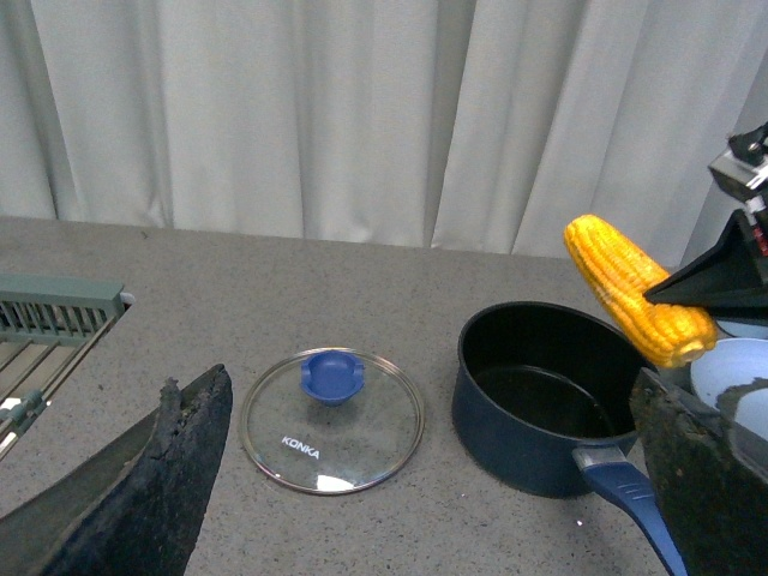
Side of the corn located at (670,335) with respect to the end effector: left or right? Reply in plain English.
Going by the photo, right.
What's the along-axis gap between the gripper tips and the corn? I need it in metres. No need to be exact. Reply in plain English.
About 0.15 m, forward only.
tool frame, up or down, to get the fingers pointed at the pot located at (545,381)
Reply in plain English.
Shift down.
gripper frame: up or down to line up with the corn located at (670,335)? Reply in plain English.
It's down.
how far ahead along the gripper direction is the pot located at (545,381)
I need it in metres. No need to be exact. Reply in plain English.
That'd be 0.31 m.
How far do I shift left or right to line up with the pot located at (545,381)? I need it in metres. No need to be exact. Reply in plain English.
Something like 0.16 m to the right.
